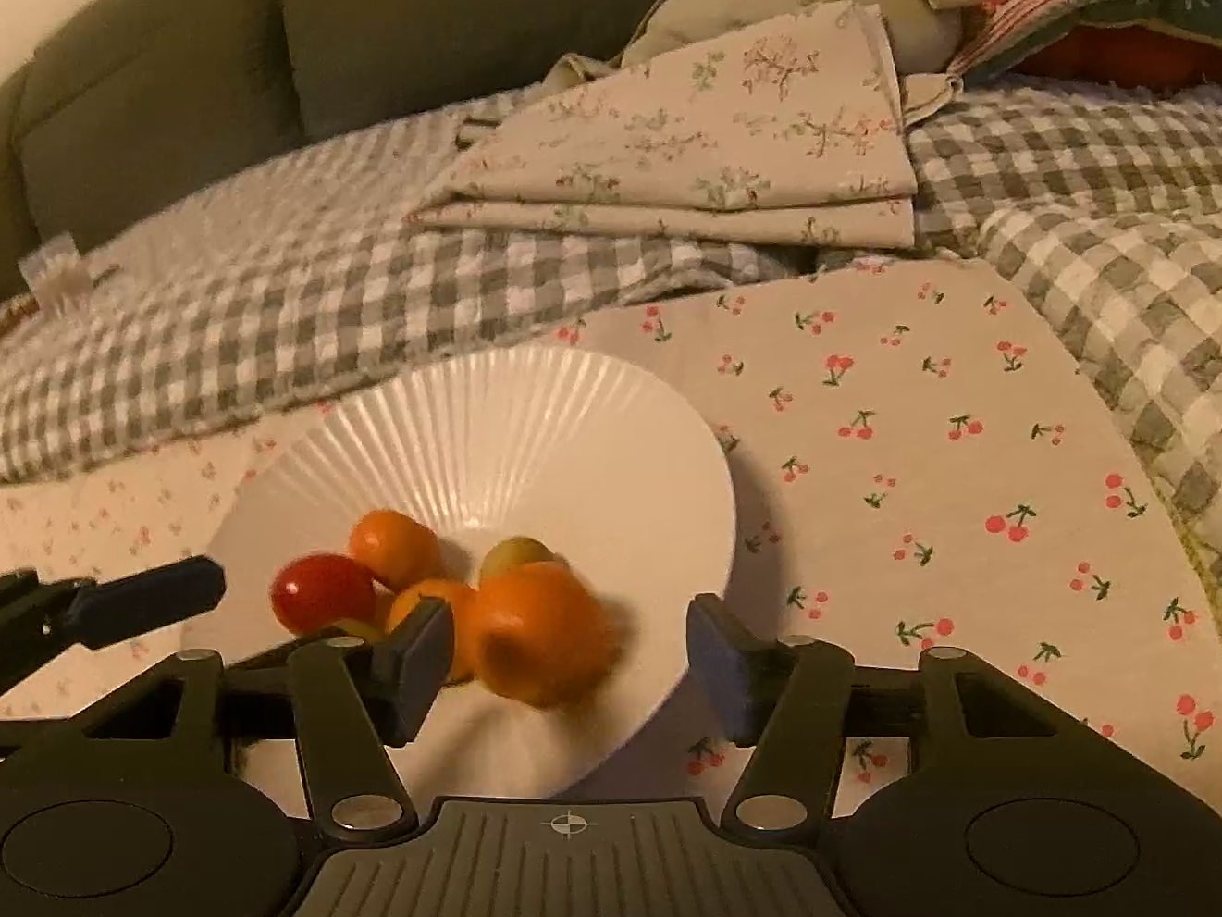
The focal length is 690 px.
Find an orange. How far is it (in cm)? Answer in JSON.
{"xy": [392, 546], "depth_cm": 24.6}
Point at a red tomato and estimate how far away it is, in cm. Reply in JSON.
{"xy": [320, 588], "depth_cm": 22.6}
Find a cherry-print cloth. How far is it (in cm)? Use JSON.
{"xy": [931, 478], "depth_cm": 22.1}
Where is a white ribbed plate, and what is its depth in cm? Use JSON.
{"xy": [572, 450], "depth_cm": 27.1}
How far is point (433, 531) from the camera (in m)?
0.283
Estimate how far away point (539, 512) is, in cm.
26.9
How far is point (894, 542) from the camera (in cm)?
21.4
